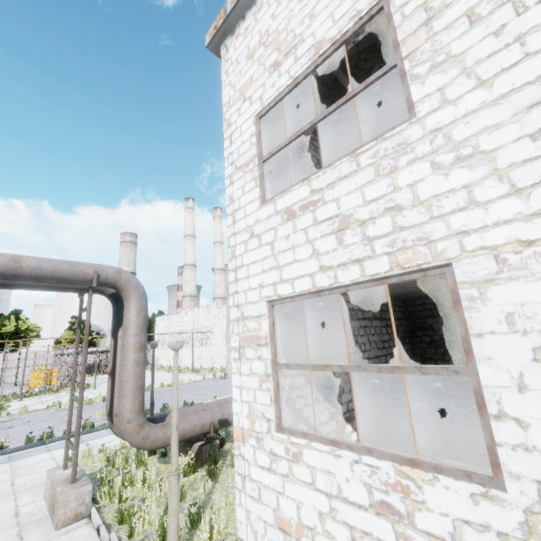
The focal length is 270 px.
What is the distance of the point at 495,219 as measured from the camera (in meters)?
2.66

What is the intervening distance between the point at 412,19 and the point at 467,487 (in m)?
5.43

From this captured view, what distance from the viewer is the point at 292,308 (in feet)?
21.5

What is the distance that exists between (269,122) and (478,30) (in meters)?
5.42

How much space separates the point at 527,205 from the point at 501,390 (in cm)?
173

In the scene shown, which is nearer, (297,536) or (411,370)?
(411,370)

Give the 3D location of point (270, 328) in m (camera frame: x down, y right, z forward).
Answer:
(1.02, 0.01, 4.74)

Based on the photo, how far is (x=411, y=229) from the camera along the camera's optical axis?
3223 millimetres

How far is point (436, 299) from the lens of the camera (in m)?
11.1

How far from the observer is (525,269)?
247cm

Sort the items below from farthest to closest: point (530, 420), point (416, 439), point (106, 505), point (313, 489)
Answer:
point (416, 439) > point (106, 505) > point (313, 489) > point (530, 420)

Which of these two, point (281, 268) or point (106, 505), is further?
point (106, 505)

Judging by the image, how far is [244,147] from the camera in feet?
19.5

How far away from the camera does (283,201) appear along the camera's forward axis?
4844mm

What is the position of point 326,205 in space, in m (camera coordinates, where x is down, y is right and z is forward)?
(-0.99, 0.86, 4.15)

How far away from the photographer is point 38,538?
4961 millimetres

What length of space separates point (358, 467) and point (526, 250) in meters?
3.01

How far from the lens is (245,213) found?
18.4ft

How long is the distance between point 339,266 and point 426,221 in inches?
48.0

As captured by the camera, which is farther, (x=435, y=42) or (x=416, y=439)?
(x=416, y=439)

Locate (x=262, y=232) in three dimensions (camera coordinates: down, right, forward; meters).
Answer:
(-0.73, -0.15, 5.16)

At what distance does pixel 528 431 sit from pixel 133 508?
6593mm

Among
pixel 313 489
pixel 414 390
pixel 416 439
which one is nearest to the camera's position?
pixel 313 489
